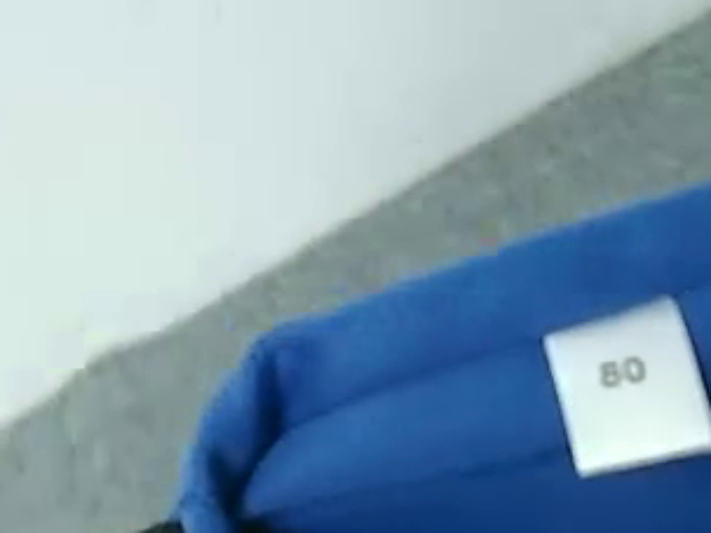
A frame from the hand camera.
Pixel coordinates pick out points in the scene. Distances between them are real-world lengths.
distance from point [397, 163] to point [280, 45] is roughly eight centimetres
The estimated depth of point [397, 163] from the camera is fifty centimetres.
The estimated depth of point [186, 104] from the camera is forty-six centimetres.
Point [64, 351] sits fifty-one centimetres from the camera.
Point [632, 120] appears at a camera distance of forty-seven centimetres.
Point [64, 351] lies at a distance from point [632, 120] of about twenty-eight centimetres.
